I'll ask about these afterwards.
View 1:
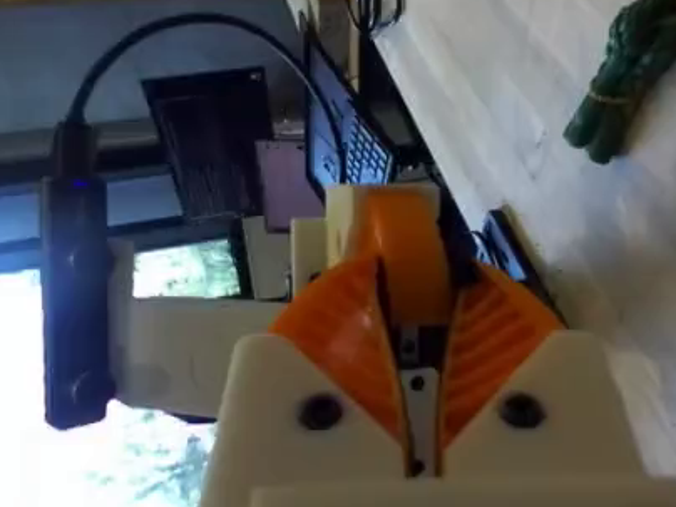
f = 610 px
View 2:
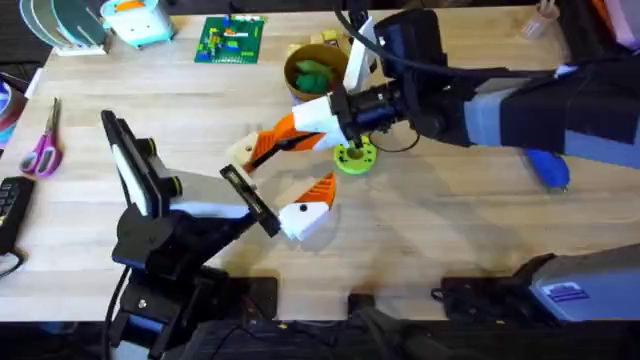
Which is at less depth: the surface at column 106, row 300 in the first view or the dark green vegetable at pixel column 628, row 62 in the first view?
the dark green vegetable at pixel column 628, row 62 in the first view
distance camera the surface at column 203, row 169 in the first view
~2.50 m
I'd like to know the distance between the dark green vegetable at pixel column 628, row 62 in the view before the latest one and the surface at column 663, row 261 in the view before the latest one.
~0.11 m
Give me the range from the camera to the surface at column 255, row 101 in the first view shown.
~2.40 m
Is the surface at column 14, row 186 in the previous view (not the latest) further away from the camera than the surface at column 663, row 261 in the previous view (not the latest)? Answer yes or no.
yes
